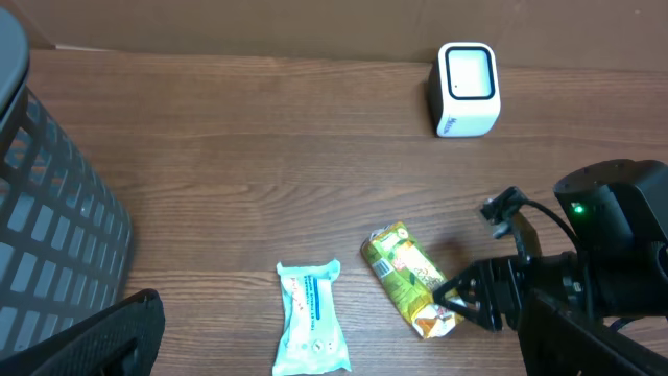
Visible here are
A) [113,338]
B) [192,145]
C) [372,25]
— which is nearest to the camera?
[113,338]

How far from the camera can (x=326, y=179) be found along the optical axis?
1.607 ft

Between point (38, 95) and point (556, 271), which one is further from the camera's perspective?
point (38, 95)

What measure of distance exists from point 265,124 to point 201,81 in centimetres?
13.7

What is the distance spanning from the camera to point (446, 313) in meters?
0.377

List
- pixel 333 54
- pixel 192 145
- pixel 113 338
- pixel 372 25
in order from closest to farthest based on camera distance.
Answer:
1. pixel 113 338
2. pixel 192 145
3. pixel 372 25
4. pixel 333 54

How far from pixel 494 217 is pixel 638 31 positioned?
490 mm

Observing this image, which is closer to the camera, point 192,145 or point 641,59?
point 192,145

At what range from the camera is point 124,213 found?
1.255 ft

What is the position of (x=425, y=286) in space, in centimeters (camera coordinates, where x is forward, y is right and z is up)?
(38.9, 10.3, -11.2)

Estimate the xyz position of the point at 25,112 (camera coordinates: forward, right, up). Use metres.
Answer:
(0.227, -0.209, 0.052)

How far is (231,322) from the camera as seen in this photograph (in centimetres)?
39.9

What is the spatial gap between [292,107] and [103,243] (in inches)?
12.69

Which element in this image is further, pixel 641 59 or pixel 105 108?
pixel 641 59

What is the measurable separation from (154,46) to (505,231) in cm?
61.9

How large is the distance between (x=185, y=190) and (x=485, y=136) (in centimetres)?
46.2

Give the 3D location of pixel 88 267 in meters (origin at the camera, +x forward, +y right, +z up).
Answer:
(0.306, -0.226, -0.072)

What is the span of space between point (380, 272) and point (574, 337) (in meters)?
0.350

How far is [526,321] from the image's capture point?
8.4 cm

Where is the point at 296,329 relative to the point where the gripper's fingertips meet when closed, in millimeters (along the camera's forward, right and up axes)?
(278, -42, -121)

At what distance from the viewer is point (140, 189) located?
1.519 ft

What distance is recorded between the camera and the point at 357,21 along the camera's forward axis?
21.41 inches

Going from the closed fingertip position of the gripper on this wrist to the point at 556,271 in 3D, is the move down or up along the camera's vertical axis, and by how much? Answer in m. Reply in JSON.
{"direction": "down", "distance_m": 0.038}

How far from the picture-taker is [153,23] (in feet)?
1.806

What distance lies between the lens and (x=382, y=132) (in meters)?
0.531

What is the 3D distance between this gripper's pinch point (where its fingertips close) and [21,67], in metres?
0.241

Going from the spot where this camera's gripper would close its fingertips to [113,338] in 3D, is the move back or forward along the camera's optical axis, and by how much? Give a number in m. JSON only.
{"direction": "back", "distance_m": 0.020}
